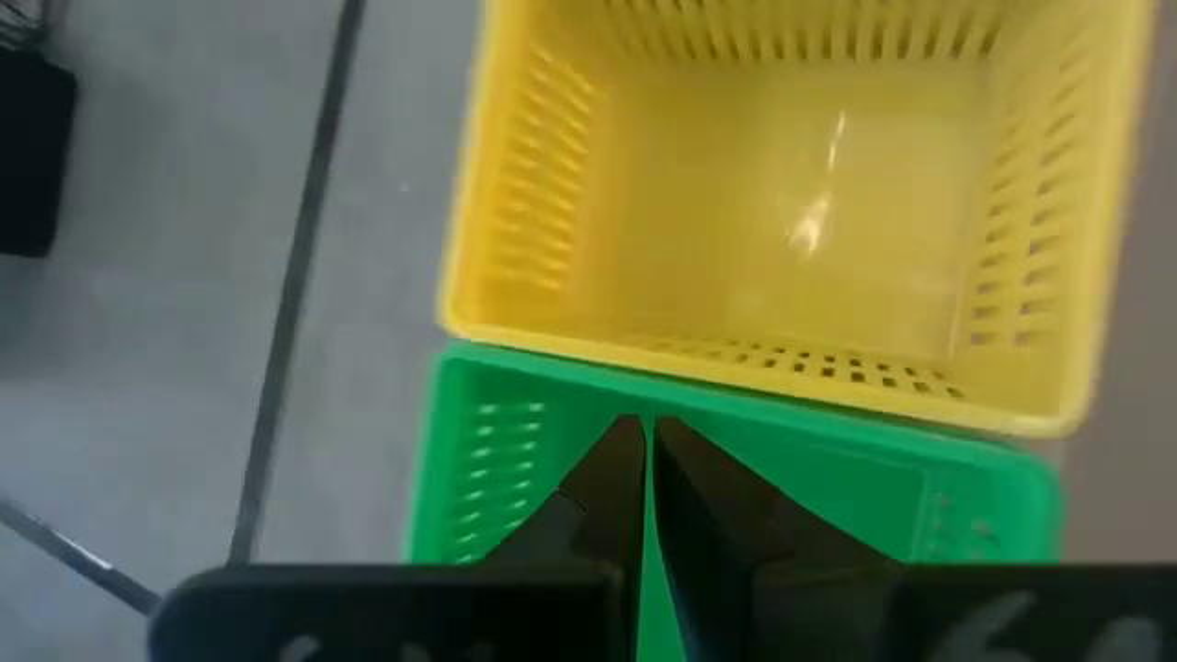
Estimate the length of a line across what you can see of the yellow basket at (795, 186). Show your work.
Actual span ≈ 17.9 cm
Opposite edges: (470, 124), (1120, 223)
Span in pixels = sqrt((1120 - 470)^2 + (223 - 124)^2) = 657 px
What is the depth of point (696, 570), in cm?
7.5
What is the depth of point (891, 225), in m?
0.23
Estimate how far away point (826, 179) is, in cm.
24.0
